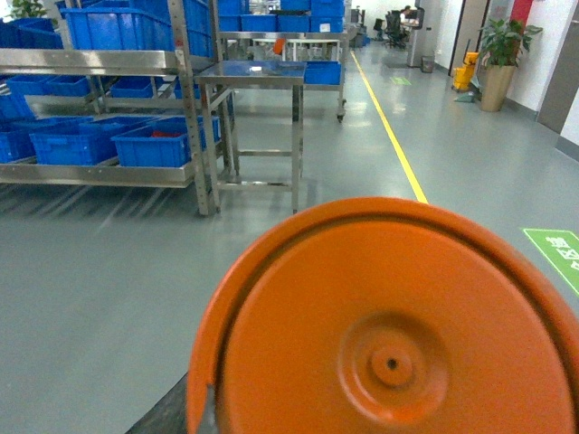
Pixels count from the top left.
| the surface at (18, 160) or the orange cap located at (389, 334) in front | orange cap located at (389, 334) |
| distance from camera to the surface at (375, 314) (inches) | 4.1 |
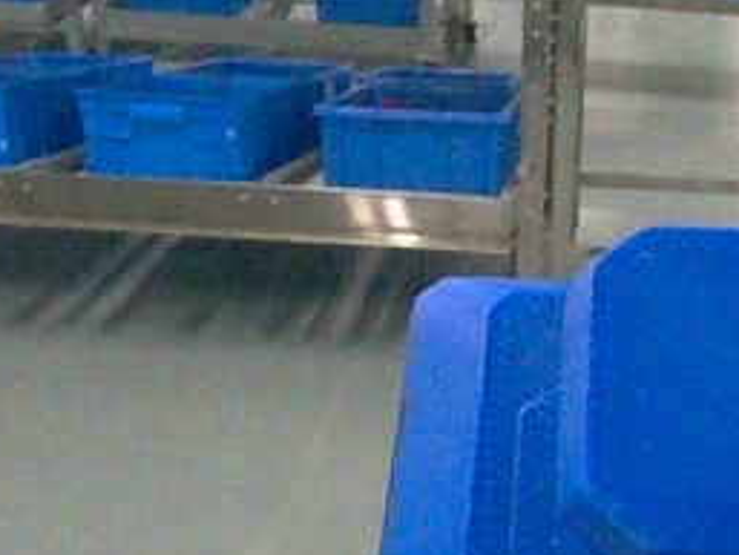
| the surface at (547, 27) or the surface at (478, 519) in front | surface at (478, 519) |
| distance from camera to the surface at (510, 358) (inches) | 3.1 |
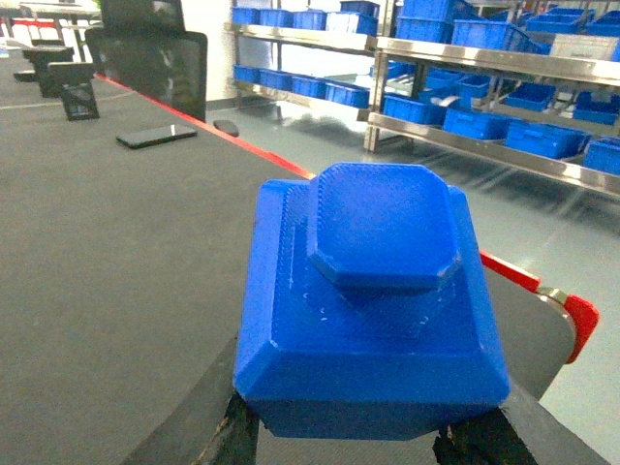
| the surface at (59, 448) or the surface at (59, 283) in front | surface at (59, 448) |
| distance from camera to the conveyor belt located at (117, 281) (inches) | 17.6 |
